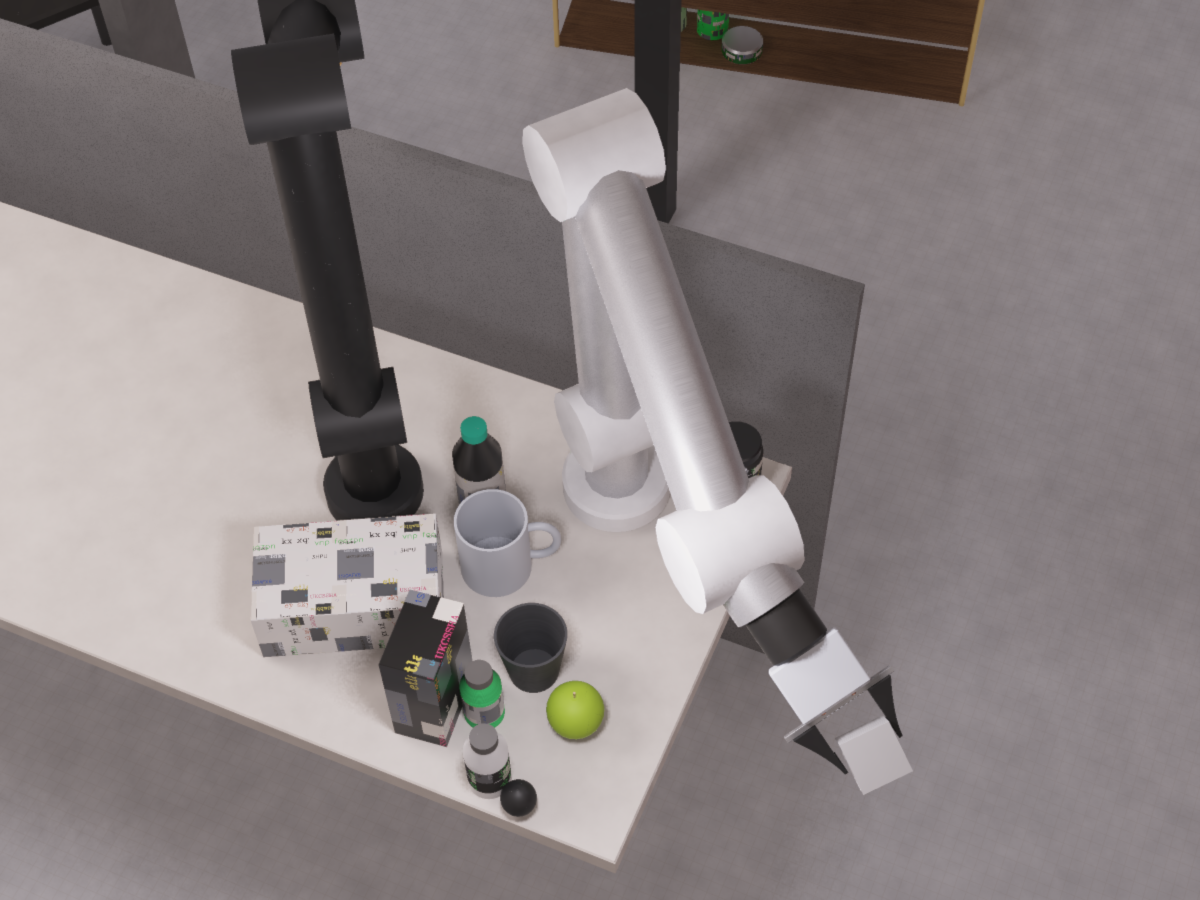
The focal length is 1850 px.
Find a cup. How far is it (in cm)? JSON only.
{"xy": [531, 645], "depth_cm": 210.2}
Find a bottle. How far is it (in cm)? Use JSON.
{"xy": [477, 459], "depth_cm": 209.9}
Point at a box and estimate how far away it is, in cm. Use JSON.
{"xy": [339, 581], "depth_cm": 206.7}
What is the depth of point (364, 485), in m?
2.160
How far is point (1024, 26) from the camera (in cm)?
389.3
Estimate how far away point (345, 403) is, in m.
2.036
